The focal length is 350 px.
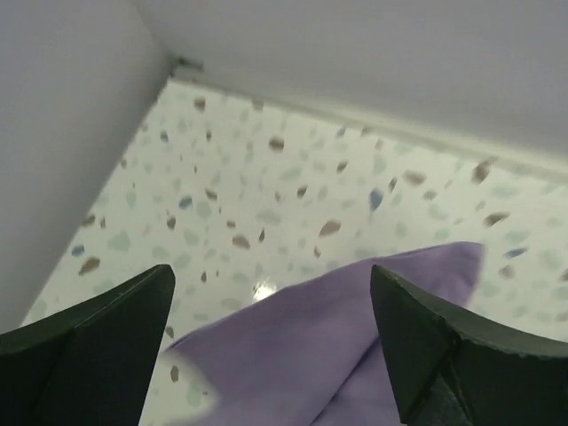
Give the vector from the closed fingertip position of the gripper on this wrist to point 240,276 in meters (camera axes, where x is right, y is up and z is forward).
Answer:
(-0.040, -0.035, 0.189)

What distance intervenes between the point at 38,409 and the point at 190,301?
0.277m

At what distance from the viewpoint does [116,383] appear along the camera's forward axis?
3.89 inches

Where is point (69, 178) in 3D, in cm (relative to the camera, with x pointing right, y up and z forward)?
(-25.1, 4.2, 39.1)

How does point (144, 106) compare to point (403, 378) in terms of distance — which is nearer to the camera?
point (403, 378)

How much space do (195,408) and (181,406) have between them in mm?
14

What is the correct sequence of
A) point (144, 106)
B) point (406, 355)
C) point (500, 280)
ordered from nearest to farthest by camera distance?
point (406, 355) → point (500, 280) → point (144, 106)

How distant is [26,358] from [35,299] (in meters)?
0.385

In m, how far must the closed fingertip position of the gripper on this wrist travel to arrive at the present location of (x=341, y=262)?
0.186

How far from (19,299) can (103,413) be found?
364 mm

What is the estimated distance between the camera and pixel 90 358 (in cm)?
8.6

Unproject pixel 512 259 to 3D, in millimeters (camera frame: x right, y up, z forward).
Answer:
(194, -38, 298)

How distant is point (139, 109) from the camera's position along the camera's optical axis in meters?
0.441

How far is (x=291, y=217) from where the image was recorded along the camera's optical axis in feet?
1.143

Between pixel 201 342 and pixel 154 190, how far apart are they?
0.175 m

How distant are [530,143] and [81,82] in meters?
0.466

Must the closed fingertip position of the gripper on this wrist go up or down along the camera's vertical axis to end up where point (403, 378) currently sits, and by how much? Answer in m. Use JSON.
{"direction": "down", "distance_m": 0.027}

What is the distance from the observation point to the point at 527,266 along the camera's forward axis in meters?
0.294

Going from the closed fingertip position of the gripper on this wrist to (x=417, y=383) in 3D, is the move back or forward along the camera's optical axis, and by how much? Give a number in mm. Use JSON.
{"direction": "back", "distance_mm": 51}

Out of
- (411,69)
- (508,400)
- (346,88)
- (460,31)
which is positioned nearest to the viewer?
(508,400)

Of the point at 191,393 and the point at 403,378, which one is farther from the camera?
the point at 191,393

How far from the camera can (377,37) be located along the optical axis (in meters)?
0.299

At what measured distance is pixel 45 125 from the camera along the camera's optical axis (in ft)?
1.151

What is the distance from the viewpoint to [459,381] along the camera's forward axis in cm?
7.4

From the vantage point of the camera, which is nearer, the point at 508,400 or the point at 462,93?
the point at 508,400

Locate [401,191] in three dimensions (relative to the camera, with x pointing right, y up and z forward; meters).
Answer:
(0.109, 0.024, 0.337)

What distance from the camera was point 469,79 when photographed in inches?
11.77
